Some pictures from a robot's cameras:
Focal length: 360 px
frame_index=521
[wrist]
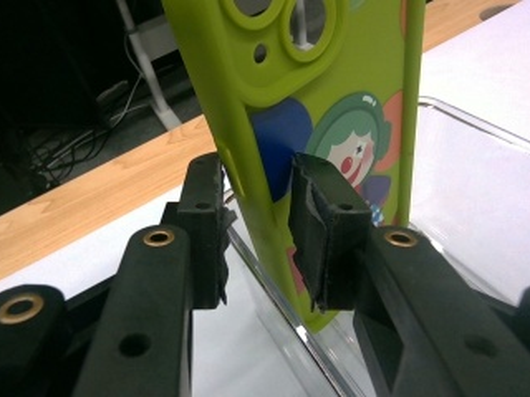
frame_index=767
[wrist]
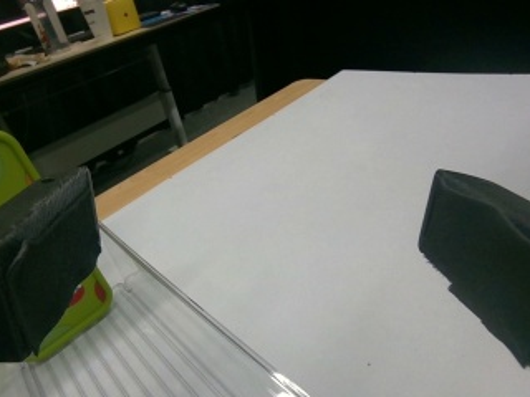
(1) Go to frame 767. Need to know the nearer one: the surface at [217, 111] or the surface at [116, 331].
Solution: the surface at [116, 331]
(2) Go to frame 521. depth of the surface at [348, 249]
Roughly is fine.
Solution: 3 inches
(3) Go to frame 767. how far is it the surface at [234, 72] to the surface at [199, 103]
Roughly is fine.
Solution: 15 inches
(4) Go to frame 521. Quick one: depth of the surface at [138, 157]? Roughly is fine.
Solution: 12 inches
